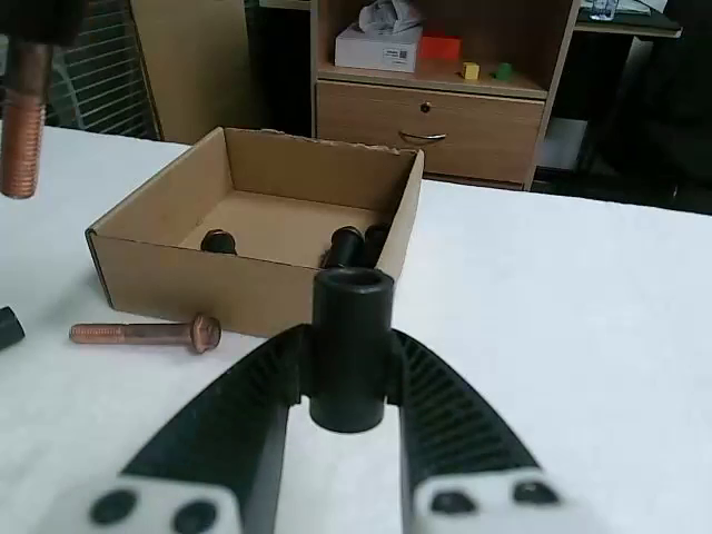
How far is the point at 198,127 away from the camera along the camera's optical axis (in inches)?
49.25

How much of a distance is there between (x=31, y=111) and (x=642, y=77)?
1.902 metres

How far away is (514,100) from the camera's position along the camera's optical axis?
1082mm

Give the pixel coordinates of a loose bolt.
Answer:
[145,332]

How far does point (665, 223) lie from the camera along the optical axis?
39.1 centimetres

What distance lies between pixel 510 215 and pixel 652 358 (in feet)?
0.519

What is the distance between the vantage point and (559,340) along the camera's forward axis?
0.275 m

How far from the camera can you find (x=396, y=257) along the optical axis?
0.276 meters

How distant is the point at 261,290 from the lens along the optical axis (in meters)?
0.246

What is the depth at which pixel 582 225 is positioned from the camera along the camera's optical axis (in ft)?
1.256

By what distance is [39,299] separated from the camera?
0.933 feet

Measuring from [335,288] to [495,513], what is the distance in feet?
0.188

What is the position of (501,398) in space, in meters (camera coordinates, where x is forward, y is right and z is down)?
(0.239, 0.064, 0.063)

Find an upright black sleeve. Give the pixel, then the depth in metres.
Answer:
(350,334), 0.116 metres

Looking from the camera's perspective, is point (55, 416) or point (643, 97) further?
point (643, 97)

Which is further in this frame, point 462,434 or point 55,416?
point 55,416

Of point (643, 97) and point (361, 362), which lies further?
point (643, 97)

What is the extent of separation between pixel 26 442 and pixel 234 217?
19.5cm

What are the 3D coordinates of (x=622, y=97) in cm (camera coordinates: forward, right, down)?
(174.6, 88.9, -59.0)
